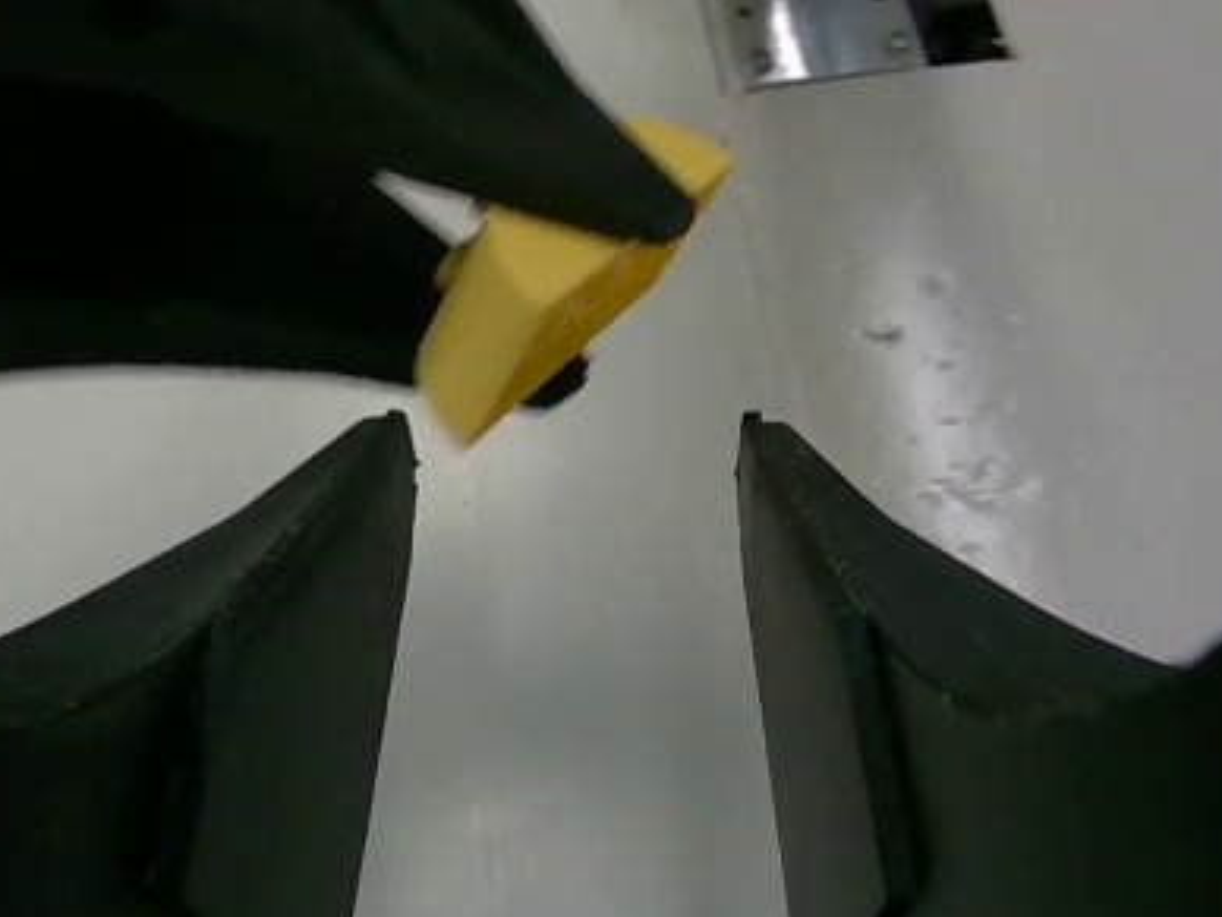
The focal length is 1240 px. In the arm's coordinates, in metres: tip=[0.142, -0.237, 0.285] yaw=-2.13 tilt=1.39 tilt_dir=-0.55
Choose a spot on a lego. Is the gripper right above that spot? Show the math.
Lego: at (543, 297)
Going straight down, the gripper lands at: (668, 792)
Offset right in the picture ≈ -0.004 m
Offset up in the picture ≈ 0.023 m
Picture right, in the arm's axes = (cos(yaw), sin(yaw)) = (cos(-2.13), sin(-2.13)) = (-0.531, -0.848)
Picture up, in the arm's axes = (-sin(yaw), cos(yaw)) = (0.848, -0.531)
Move = offset right · picture right + offset up · picture up = -0.004 · (-0.531, -0.848) + 0.023 · (0.848, -0.531) = (0.022, -0.009) m
New position = tip + move = (0.142, -0.237) + (0.022, -0.009) = (0.164, -0.246) m
Length of the move = √(0.022² + (-0.009)²) = 0.024 m
Lined up (within 0.02 m)? 0.024 ≥ 0.02, so no
